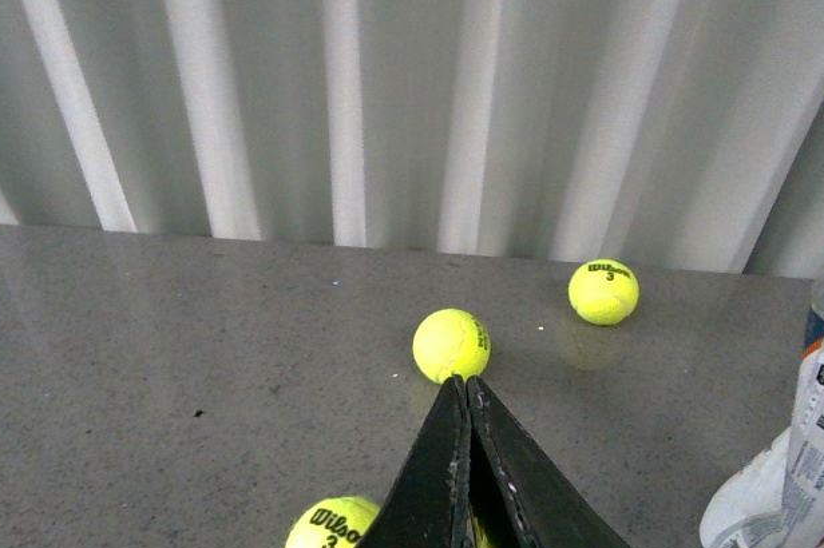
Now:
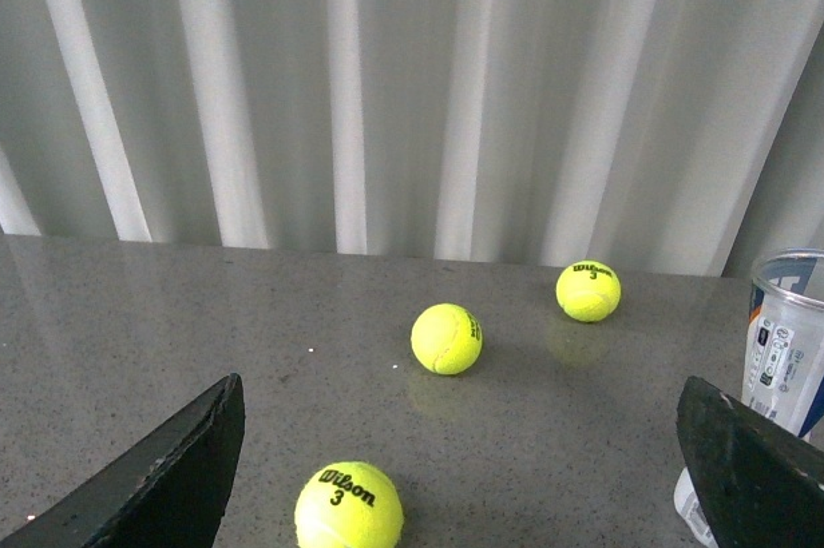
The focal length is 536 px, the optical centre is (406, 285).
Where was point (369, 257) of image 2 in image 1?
[369, 250]
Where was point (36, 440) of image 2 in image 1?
[3, 461]
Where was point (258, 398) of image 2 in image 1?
[247, 412]
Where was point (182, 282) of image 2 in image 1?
[168, 278]
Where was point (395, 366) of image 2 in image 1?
[395, 375]
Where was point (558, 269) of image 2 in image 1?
[570, 265]
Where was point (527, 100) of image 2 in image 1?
[541, 83]
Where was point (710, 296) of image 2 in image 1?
[731, 295]
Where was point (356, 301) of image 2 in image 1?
[354, 300]
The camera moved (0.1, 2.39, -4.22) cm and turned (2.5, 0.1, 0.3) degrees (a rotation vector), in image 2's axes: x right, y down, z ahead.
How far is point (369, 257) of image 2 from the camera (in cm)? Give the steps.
In image 1: (369, 250)
Lens distortion: small
With the camera's turn undone = (369, 250) rotated by (-2.5, -0.1, -0.3) degrees = (368, 274)
Disparity in y = 274 - 257 = 17 px
Pixels from centre = 274 - 285 = -11 px
Depth = (focal length * move down - pixels from centre * move ahead) / disparity = (536 * 2.39 - (-11) * (-4.22)) / 17 = (1281.04 - 46.42) / 17 = 1234.62 / 17 = 72.6 cm
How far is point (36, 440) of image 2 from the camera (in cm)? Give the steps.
In image 1: (3, 461)
Lens distortion: small
With the camera's turn undone = (3, 461) rotated by (-2.5, -0.1, -0.3) degrees = (-4, 490)
Disparity in y = 490 - 440 = 50 px
Pixels from centre = 490 - 285 = 205 px
Depth = (focal length * move down - pixels from centre * move ahead) / disparity = (536 * 2.39 - 205 * (-4.22)) / 50 = (1281.04 - (-865.1)) / 50 = 2146.14 / 50 = 42.9 cm
